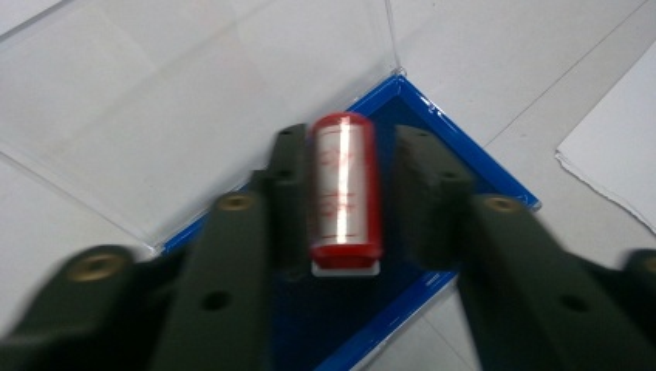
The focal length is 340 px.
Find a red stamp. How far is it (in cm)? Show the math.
Position in the image: (345, 192)
Edge pixels: (346, 113), (346, 275)
Size in the image = 275 - 113 = 162 px
Real size ~ 5.1 cm
Depth = focal length * real size / size in the image = 340 * 5.1 / 162 = 10.7 cm
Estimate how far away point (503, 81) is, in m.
0.170
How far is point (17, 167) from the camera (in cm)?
17.5
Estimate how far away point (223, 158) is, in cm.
16.8
